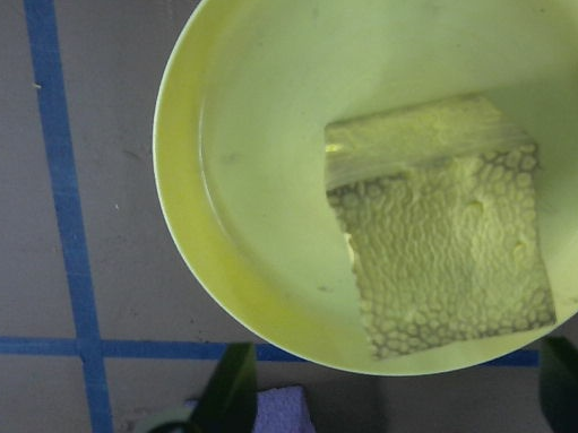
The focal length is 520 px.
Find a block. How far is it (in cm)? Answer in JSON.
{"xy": [442, 242], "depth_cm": 15.3}
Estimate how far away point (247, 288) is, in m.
0.212
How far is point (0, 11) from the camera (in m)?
0.178
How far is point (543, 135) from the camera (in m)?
0.201
